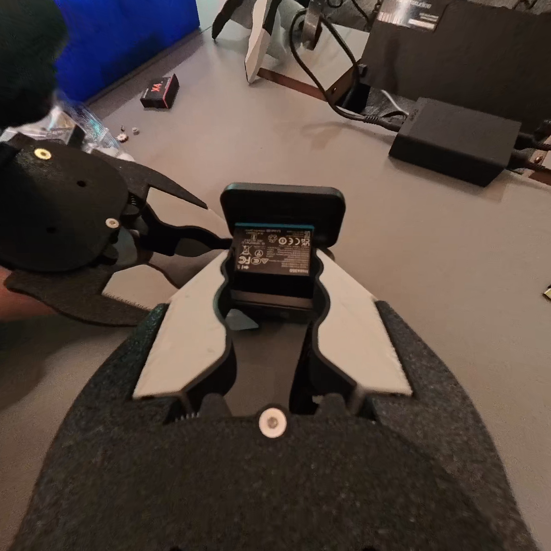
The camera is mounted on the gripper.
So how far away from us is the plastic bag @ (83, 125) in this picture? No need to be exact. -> about 31 cm
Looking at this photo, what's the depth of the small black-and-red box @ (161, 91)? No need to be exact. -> about 32 cm
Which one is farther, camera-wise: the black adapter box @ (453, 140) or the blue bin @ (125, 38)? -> the blue bin
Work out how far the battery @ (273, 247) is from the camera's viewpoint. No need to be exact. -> about 15 cm
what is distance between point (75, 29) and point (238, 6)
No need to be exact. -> about 22 cm
